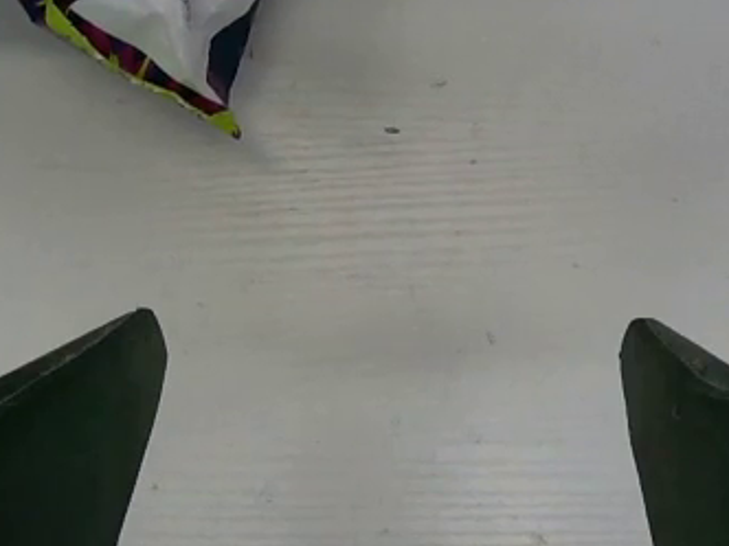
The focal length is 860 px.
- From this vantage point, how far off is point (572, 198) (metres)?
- That's 0.276 metres.
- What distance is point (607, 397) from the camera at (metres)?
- That's 0.275 metres.
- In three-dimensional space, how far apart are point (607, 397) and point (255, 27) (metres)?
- My estimate is 0.165 metres.
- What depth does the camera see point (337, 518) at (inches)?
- Its depth is about 10.8 inches.
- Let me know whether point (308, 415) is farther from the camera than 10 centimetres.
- Yep
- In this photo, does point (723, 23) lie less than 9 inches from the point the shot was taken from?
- Nope
